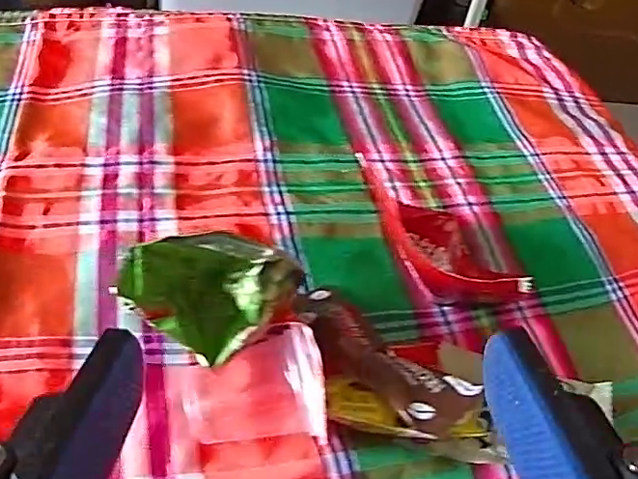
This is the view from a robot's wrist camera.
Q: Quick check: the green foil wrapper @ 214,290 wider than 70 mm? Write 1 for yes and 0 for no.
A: 0
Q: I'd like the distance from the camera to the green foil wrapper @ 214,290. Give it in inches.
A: 7.0 in from the camera.
